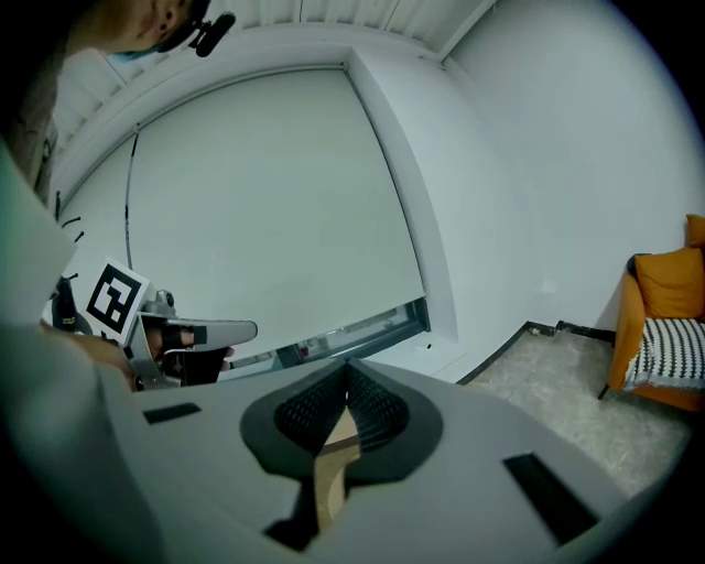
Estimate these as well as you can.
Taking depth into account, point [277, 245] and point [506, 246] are 55.8 inches apart.
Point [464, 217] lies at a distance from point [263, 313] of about 45.4 inches.
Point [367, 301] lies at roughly 34.1 inches from the camera.
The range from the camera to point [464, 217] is 30.5 inches.
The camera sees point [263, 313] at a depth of 29.3 inches.
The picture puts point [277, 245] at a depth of 29.5 inches.
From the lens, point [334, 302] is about 32.4 inches away.
